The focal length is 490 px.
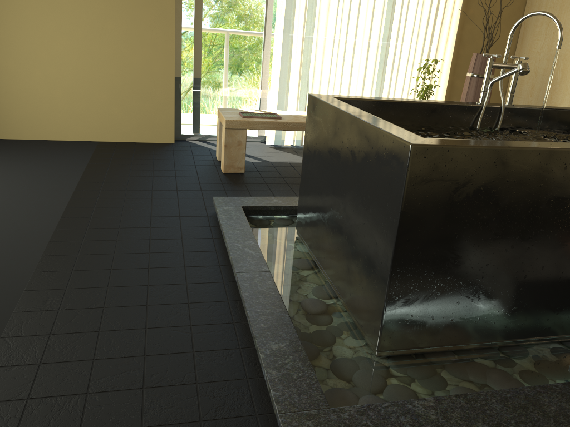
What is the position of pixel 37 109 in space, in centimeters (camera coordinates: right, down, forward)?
(-204, -80, 406)

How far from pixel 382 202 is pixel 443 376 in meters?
0.60

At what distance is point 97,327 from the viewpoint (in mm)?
1722

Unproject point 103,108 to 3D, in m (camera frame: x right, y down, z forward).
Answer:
(-1.54, -0.82, 4.18)

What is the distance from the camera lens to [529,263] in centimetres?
165

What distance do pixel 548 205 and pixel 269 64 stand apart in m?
3.37

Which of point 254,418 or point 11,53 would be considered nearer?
point 254,418

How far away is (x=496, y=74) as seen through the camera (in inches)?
194

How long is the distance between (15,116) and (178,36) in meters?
1.50

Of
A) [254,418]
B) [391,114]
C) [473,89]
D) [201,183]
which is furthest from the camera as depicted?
[473,89]

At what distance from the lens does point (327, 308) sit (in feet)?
6.35

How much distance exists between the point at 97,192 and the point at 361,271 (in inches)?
76.5

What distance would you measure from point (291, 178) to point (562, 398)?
2.47 m

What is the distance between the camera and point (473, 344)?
68.2 inches

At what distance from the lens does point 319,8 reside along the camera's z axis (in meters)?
4.27

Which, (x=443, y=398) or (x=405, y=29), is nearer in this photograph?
(x=443, y=398)

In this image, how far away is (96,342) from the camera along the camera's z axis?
5.38 ft

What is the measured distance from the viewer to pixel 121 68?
4.10 meters

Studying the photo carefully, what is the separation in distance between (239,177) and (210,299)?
1.72 metres

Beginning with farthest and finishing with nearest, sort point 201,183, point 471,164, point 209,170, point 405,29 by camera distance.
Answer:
point 405,29 → point 209,170 → point 201,183 → point 471,164

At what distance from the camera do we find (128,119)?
14.0 ft

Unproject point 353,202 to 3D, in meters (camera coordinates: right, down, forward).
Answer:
(0.25, -0.01, 1.83)

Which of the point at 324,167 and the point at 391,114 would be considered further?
the point at 391,114
